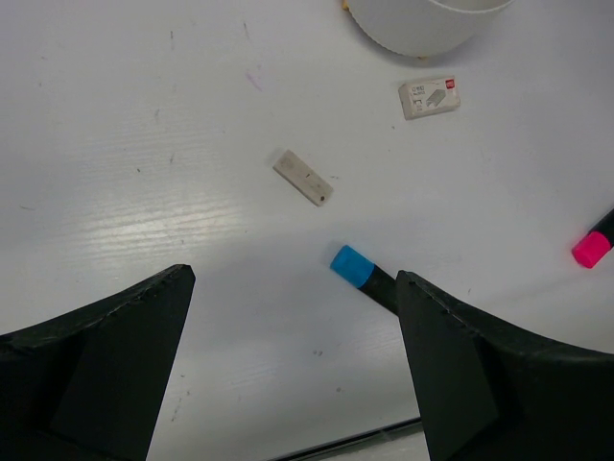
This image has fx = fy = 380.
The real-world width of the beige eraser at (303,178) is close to 2 cm.
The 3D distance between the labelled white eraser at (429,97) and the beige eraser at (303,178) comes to 14 cm.
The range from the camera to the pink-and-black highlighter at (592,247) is 39 cm.
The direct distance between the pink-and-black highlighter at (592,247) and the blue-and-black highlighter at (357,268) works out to 26 cm.
